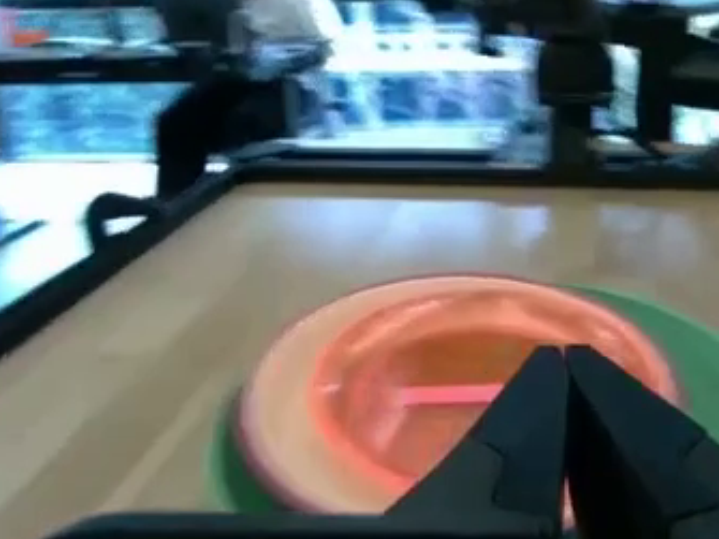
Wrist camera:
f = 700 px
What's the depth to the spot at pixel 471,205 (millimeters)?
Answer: Close to 672 mm.
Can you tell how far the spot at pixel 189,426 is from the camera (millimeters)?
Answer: 408 mm.
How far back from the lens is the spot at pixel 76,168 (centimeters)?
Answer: About 360.3 cm.
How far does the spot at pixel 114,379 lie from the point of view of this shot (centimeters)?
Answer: The spot at pixel 114,379 sits about 46.2 cm away.
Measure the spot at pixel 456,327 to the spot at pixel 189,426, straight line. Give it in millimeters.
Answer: Around 159 mm.
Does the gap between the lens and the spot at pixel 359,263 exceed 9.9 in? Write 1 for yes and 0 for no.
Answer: 1
